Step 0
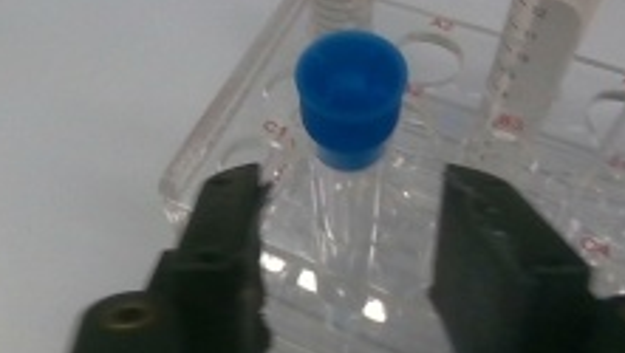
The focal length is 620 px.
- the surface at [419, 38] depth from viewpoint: 160 mm.
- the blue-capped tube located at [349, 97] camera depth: 92 mm.
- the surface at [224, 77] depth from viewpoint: 245 mm.
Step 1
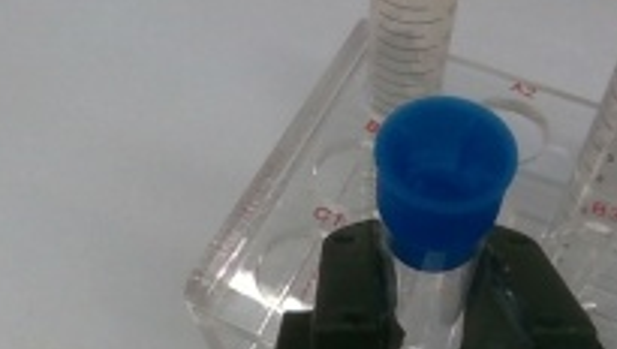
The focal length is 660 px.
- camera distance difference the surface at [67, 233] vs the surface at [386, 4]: 91 mm.
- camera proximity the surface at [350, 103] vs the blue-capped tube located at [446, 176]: The blue-capped tube located at [446, 176].
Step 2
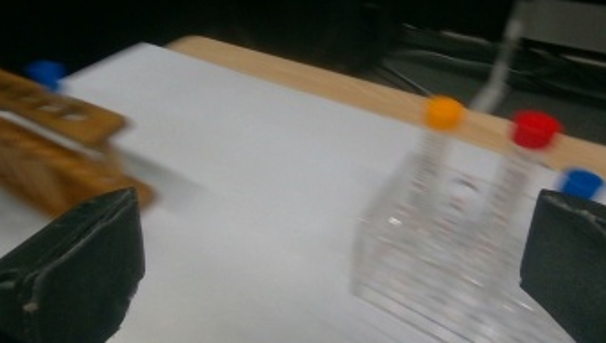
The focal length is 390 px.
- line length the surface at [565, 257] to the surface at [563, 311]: 11 mm.
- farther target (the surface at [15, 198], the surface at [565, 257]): The surface at [15, 198].
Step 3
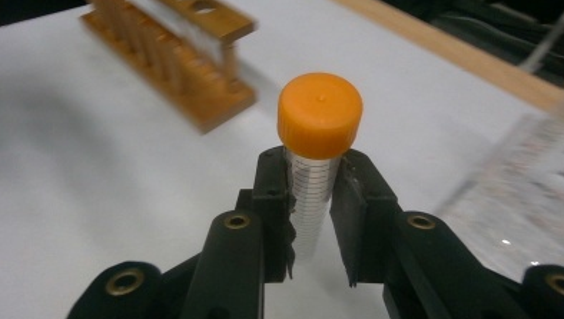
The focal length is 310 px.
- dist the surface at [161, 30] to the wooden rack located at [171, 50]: 118 mm.
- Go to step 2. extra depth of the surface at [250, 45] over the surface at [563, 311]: 1559 mm.
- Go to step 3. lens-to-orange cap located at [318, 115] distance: 61 mm.
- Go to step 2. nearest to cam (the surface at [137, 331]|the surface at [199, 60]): The surface at [137, 331].
